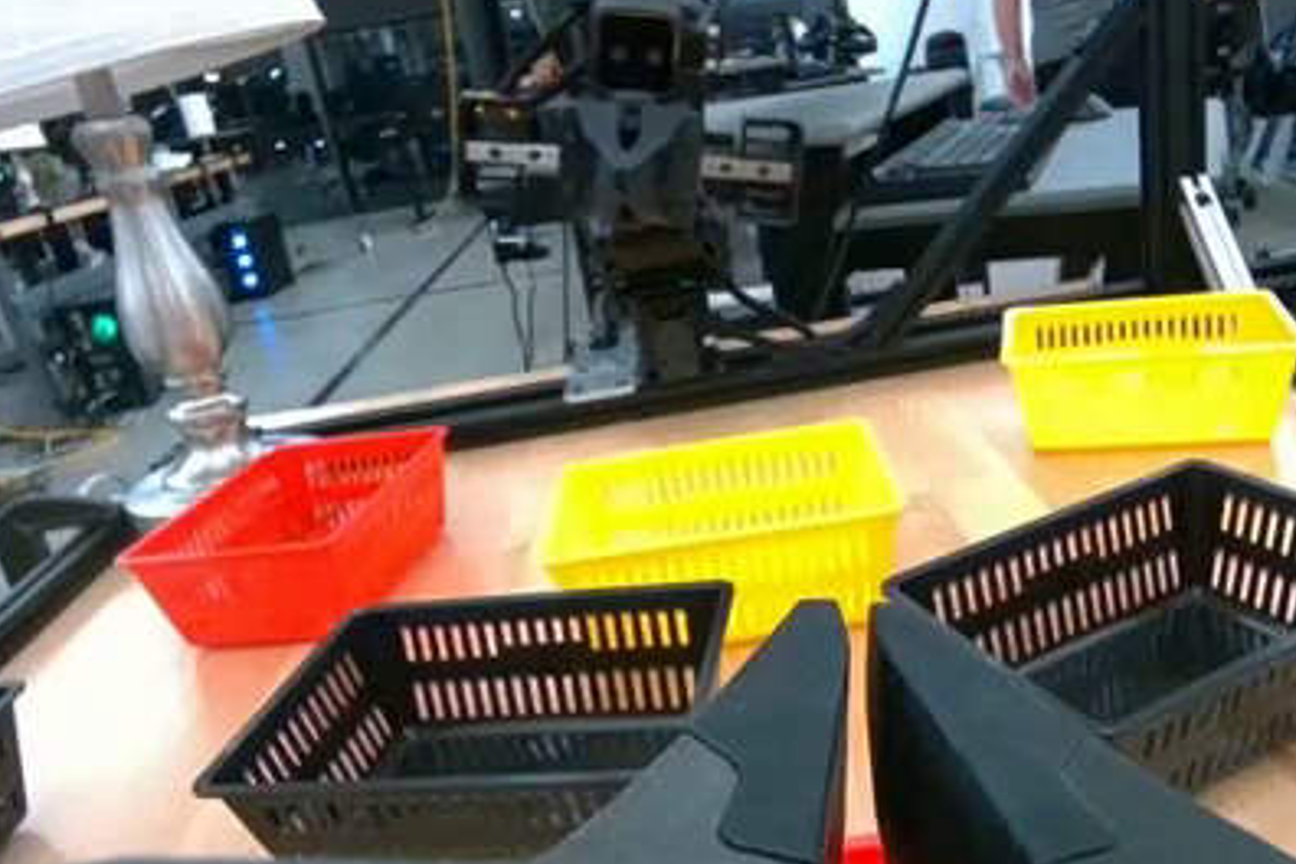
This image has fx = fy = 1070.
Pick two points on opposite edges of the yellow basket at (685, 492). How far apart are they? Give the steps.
Real size ≈ 14.1 cm
Edges: (547, 568), (899, 515)
Size in the image = √((899 − 547)² + (568 − 515)²) = 356 px
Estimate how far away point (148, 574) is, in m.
0.495
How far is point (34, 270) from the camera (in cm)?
440.1
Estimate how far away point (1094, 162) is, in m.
0.975
